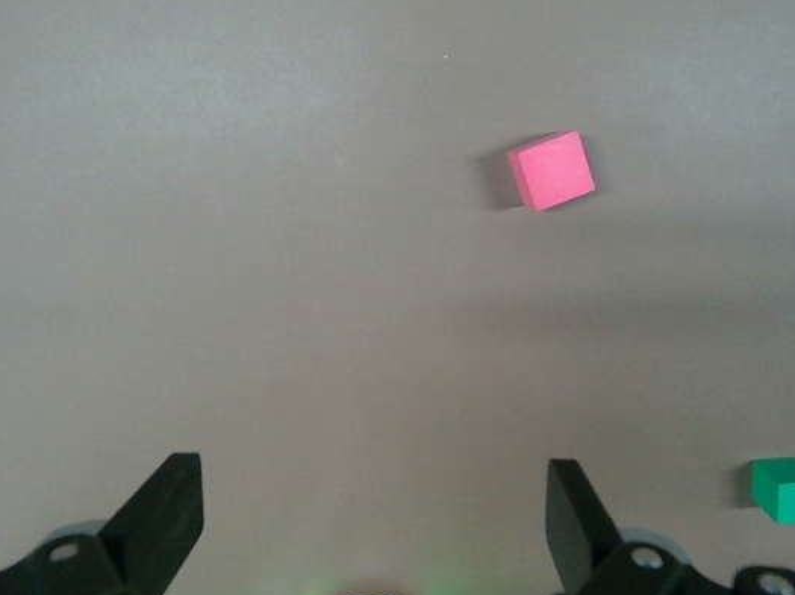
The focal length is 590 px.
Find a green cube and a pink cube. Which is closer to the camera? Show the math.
Green cube: pixel (786, 489), depth ≈ 63.6 cm
Pink cube: pixel (550, 165), depth ≈ 55.0 cm
Comparison: 55.0 < 63.6
Closer: pink cube
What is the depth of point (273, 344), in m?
0.65
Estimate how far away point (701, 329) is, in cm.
64.7
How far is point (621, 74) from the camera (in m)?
0.59
